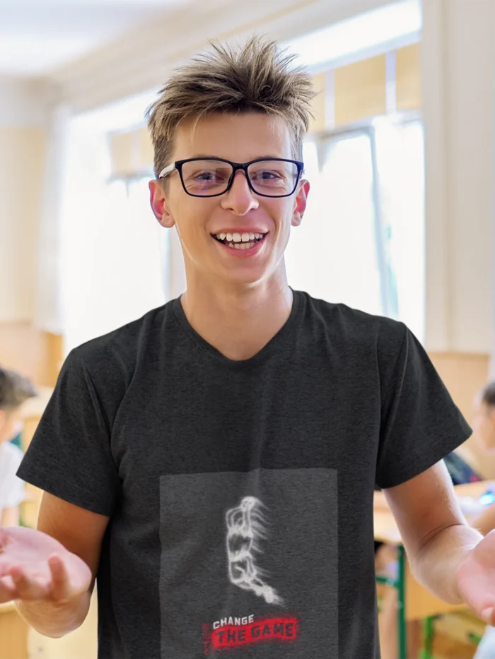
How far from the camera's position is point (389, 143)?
189 inches

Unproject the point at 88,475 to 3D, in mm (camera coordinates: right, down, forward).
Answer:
(-214, 197, 1078)

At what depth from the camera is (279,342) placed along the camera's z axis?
45.3 inches

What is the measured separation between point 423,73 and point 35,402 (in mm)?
3477

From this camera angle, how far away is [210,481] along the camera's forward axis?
1078 millimetres

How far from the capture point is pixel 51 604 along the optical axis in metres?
1.04

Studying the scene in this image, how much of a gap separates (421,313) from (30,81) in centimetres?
490

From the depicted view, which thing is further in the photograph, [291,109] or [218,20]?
[218,20]

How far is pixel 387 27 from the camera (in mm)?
4469

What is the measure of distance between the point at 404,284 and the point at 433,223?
2.82 feet

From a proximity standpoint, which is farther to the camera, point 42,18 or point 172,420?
point 42,18

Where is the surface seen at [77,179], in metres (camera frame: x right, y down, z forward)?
(-1.62, -1.43, 7.59)

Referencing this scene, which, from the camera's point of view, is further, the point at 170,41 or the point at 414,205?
the point at 170,41

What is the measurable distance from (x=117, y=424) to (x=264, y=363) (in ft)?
0.73

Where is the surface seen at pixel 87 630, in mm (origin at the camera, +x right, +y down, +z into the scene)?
(-563, 1060, 2807)

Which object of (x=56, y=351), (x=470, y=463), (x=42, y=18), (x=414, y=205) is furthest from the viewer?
(x=56, y=351)

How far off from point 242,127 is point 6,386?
2481 mm

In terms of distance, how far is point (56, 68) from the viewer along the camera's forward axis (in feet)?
23.9

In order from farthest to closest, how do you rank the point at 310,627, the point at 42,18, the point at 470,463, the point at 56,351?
the point at 56,351
the point at 42,18
the point at 470,463
the point at 310,627

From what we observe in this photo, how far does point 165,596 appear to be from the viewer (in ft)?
3.48

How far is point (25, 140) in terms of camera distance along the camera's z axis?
7848mm

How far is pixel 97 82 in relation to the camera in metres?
6.98

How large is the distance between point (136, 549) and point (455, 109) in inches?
132
